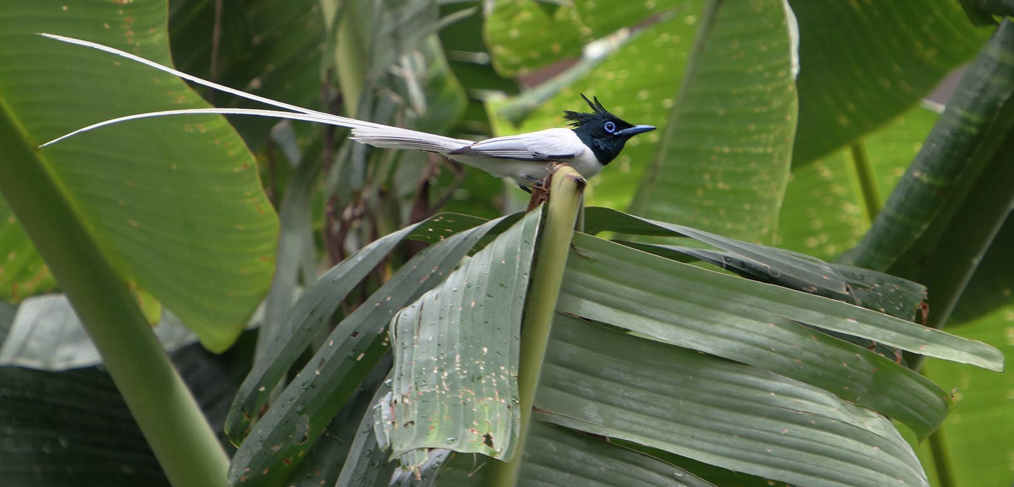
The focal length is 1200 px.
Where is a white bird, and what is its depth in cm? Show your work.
Position in the image: (481, 155)
Edge pixels: (45, 33), (649, 130)
Apparent size = √((649 - 45)² + (130 - 33)²) = 612 px
True size ≈ 41.0 cm
Depth = focal length · true size / apparent size = 1200 · 41.0 / 612 = 80.4 cm
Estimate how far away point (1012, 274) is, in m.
0.931
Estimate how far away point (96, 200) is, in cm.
90.8
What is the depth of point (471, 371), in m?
0.590
